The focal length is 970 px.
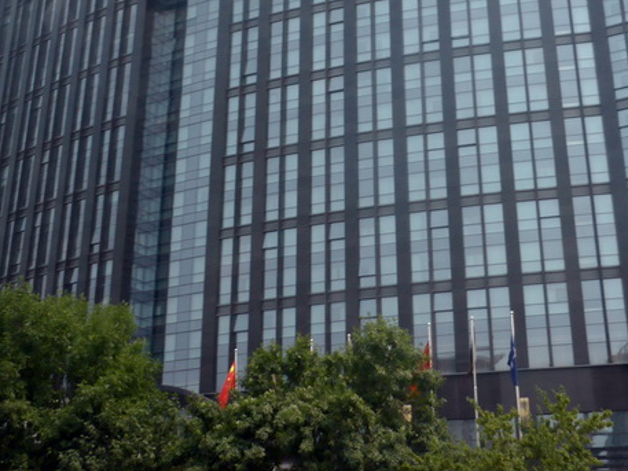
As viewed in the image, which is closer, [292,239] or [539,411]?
[539,411]

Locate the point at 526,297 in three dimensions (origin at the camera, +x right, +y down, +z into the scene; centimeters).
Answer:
(1287, 369, 5884)

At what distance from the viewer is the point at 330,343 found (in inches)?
2466

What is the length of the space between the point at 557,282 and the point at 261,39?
2918 centimetres

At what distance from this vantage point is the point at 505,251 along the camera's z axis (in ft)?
197

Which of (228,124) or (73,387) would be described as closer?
(73,387)

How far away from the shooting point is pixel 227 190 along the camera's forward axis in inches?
2760

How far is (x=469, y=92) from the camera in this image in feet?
209

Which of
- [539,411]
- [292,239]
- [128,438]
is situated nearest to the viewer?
[128,438]

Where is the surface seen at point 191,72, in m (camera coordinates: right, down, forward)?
(-9.66, -12.94, 76.22)

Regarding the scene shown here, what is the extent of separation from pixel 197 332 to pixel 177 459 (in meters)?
32.9

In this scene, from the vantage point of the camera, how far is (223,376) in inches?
2575

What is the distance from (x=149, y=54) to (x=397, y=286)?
30.0m

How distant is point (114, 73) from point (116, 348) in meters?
43.1

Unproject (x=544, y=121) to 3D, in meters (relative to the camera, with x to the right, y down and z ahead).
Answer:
(14.90, -7.34, 61.62)

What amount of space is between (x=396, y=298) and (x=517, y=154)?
1202 cm

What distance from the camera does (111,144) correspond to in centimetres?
7552

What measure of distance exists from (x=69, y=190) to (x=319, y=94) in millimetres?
22093

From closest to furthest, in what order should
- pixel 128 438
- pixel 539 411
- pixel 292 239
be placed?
1. pixel 128 438
2. pixel 539 411
3. pixel 292 239

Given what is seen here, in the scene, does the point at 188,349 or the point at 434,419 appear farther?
the point at 188,349

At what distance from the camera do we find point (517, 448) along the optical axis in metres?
30.3

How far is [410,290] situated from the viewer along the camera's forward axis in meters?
61.5

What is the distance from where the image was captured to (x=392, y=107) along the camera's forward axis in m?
65.8
